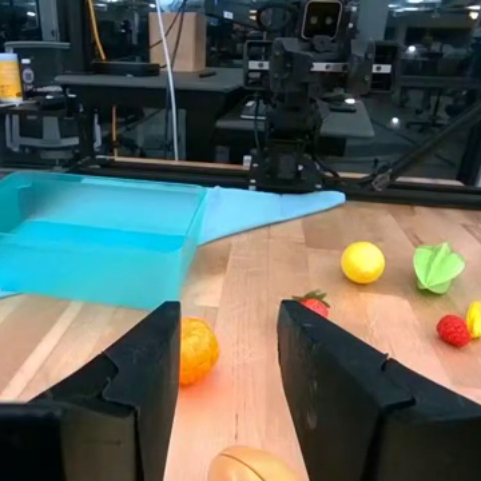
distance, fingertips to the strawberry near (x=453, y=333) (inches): 13
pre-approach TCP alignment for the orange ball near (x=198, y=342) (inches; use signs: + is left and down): [0, 4]
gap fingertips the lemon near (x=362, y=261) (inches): 15
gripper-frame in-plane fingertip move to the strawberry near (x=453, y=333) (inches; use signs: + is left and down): [-8, 5]
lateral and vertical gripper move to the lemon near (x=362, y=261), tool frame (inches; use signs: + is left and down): [-6, 4]
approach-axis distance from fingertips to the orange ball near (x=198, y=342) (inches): 7
